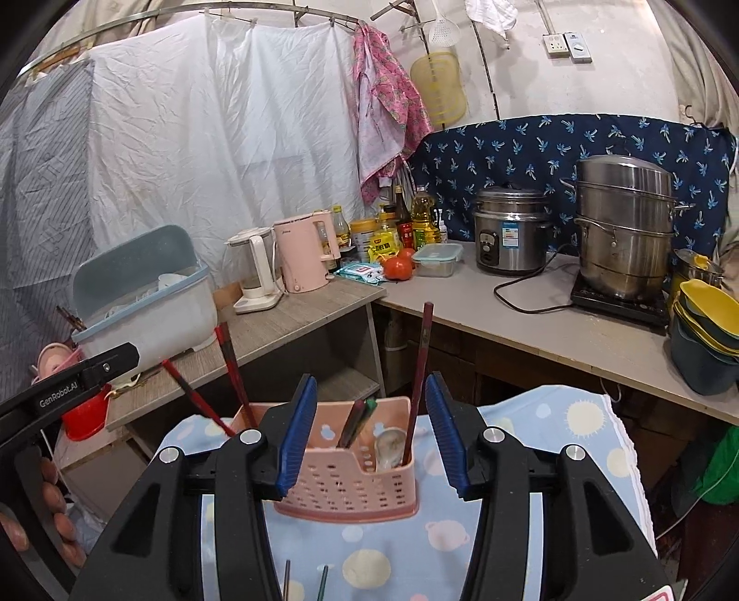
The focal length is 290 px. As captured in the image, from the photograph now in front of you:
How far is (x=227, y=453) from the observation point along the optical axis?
0.067 meters

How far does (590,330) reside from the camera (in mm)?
485

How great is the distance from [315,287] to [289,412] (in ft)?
2.669

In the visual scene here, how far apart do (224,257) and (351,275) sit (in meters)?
0.430

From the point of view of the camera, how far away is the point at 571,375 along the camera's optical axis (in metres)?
0.481

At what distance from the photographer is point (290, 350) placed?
1.091 meters

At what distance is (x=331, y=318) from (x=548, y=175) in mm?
883

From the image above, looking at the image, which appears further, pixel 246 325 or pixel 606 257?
pixel 246 325

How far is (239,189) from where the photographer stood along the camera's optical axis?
79.6cm

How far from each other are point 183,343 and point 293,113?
881 mm

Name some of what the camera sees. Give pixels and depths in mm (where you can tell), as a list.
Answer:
- pale spoon [388,446]: 280 mm
- tall dark-red chopstick [420,370]

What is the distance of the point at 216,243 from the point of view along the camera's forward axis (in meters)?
0.814

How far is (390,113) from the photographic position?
99.5cm

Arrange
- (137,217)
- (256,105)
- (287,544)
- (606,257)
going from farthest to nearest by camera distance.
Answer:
(256,105)
(137,217)
(606,257)
(287,544)

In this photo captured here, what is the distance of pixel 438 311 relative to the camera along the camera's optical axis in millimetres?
683

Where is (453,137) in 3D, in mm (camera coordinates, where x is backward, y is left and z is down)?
(-1003, -339, -720)

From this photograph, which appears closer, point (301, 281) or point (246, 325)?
point (246, 325)

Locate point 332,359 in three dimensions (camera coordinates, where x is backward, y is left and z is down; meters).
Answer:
(-1.127, 0.157, 0.194)
